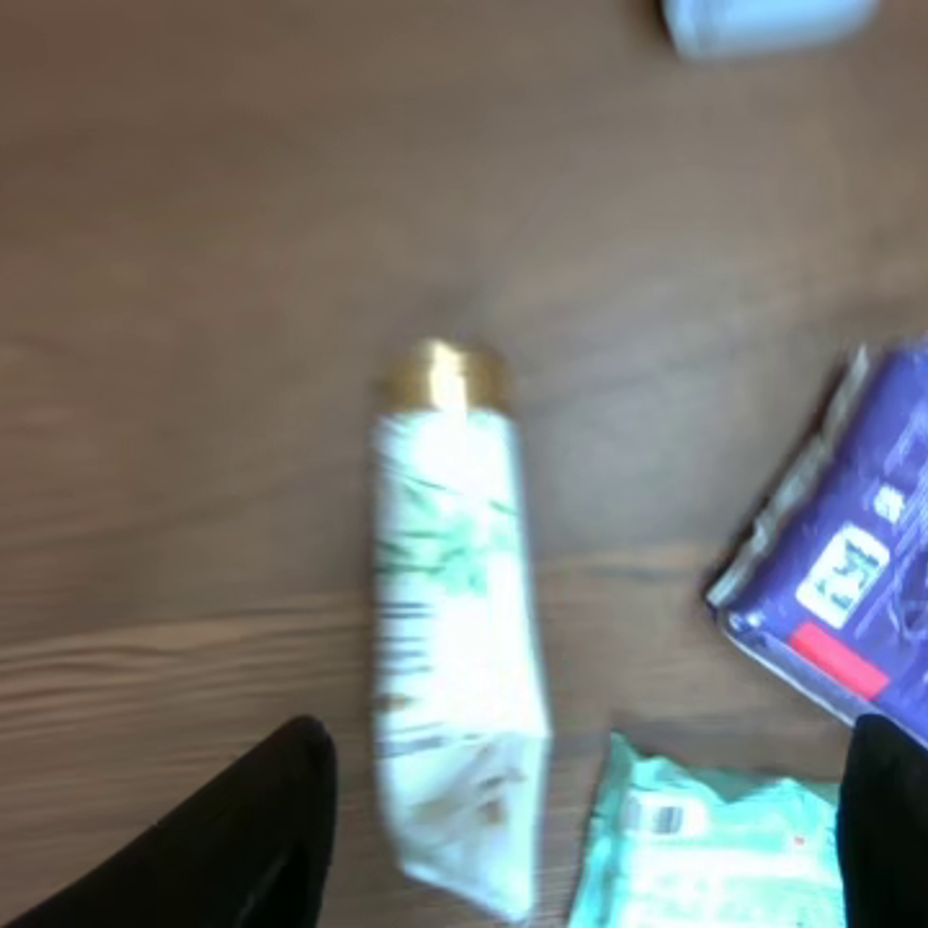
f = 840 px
(1) Turn the image upside down: which of the gold cap located at (447, 375) or the pantene tube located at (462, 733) would now appear lower?
(A) the pantene tube (B) the gold cap
Solution: B
(2) Would a small rightward step of the gripper, as seen by the wrist camera, shrink its side-to-side gap to the teal wipes packet located at (710, 839)?
(A) no (B) yes
Solution: B
(3) One person says the teal wipes packet located at (710, 839) is left of the purple packet located at (926, 583) in the camera view; another says right. Which word did the correct person use: left or right?
(A) right (B) left
Solution: B
(4) Seen from the camera, is the motion left or right when the hand shifts sideways from where the pantene tube is to where the purple packet located at (926, 583) is?
(A) left (B) right
Solution: B
(5) From the wrist camera's view, if the gripper slides right, is it moving toward or away from the gold cap located at (447, 375)?
(A) toward (B) away from
Solution: B
